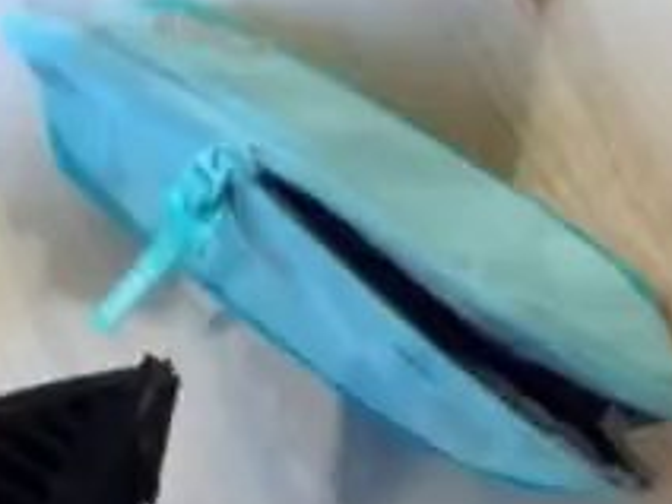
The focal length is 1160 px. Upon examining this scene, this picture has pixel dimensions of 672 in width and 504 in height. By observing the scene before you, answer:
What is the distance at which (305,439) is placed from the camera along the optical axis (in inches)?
15.89

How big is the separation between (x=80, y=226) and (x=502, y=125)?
0.156 meters

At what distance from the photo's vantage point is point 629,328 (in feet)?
1.087

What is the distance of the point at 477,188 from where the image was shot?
1.122 ft

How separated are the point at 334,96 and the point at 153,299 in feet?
0.382

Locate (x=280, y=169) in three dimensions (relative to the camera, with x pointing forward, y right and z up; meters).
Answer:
(0.304, -0.014, 0.021)

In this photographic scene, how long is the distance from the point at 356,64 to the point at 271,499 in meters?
0.155

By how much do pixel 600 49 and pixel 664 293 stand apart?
0.277 feet

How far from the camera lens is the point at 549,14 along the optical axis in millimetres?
392

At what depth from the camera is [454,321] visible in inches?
12.40

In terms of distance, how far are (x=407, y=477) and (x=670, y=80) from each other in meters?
0.160

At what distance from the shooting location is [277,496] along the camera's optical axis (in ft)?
1.329

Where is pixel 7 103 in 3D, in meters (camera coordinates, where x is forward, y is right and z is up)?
(0.440, -0.119, 0.054)

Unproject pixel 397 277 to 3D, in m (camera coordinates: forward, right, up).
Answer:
(0.312, 0.017, -0.007)

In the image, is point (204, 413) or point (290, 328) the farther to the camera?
point (204, 413)

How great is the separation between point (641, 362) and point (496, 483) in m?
0.085

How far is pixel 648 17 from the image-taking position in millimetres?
384

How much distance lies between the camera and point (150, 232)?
14.02 inches

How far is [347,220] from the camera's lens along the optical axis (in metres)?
0.307
